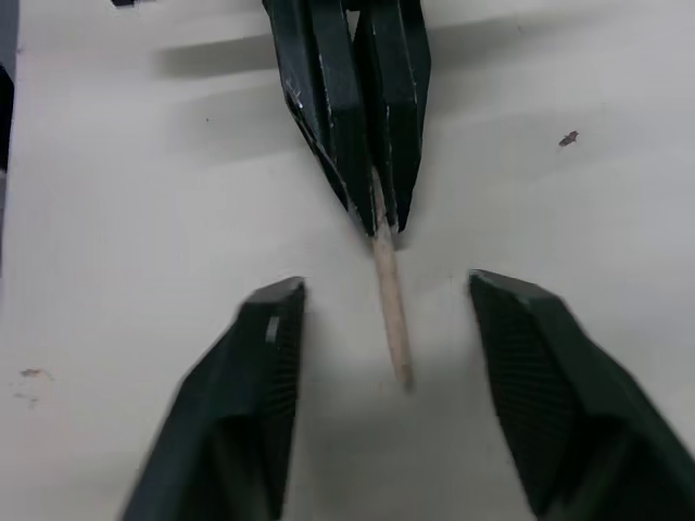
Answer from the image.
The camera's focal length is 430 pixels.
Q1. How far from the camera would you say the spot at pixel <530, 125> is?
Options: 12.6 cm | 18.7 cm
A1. 12.6 cm

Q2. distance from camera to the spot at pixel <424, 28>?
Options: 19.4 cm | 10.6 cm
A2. 10.6 cm

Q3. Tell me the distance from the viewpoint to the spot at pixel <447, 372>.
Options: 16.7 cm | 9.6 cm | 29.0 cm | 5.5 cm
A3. 9.6 cm

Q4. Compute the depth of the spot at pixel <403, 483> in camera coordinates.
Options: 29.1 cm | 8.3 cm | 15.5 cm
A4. 8.3 cm

